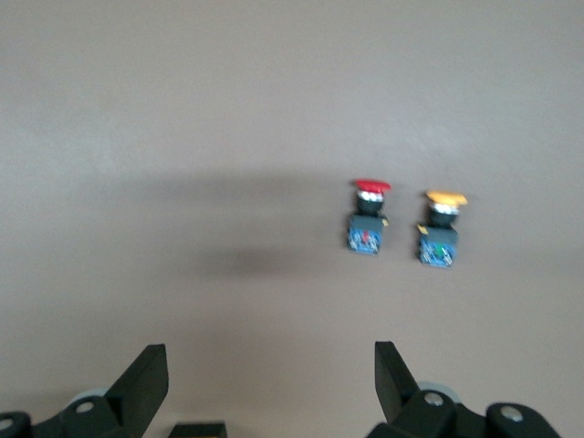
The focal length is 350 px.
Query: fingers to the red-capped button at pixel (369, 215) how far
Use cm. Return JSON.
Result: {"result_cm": 24.3}
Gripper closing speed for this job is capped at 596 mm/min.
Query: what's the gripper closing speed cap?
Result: It's capped at 596 mm/min.
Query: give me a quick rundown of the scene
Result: Two small button-like parts with blue bases lie side by side on a plain grey surface, one with a red top and one with a yellow top. Black gripper fingers show at the bottom left and bottom right. There's a soft shadow across the surface to the left of the parts.
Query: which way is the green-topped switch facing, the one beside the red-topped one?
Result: No green top, it's yellow.
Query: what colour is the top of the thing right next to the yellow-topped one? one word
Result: Red
